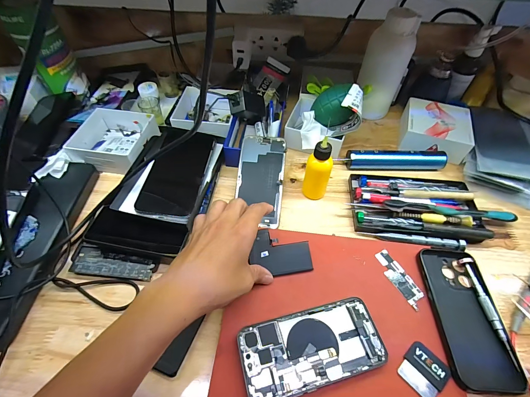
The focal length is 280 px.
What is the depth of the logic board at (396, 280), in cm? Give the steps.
Opposite edges: (377, 252), (418, 300)
True span ≈ 7.7 cm
Apparent span = sqrt((418 - 377)^2 + (300 - 252)^2) = 63 px
Distance = focal length * true span / apparent span = 280 * 7.7 / 63 = 34.2 cm
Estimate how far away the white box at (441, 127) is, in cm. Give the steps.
Opposite edges: (400, 124), (474, 138)
True span ≈ 13.1 cm
Apparent span = sqrt((474 - 400)^2 + (138 - 124)^2) = 75 px
Distance = focal length * true span / apparent span = 280 * 13.1 / 75 = 48.9 cm
